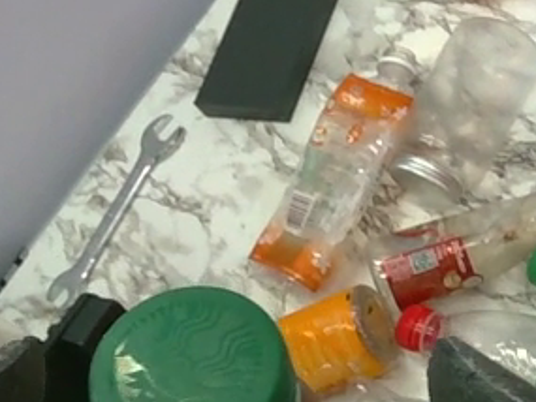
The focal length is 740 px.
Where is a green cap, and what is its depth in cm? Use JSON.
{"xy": [196, 389], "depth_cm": 14.3}
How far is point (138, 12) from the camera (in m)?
0.790
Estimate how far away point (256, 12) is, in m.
0.713
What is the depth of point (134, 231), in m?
0.715
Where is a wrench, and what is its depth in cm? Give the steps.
Location: (121, 207)
Endpoints: (53, 302), (162, 137)
Size in the image = sqrt((162 - 53)**2 + (302 - 137)**2) = 198 px
True size ~ 19.7 cm
Depth = focal length * true size / size in the image = 740 * 19.7 / 198 = 73.6 cm
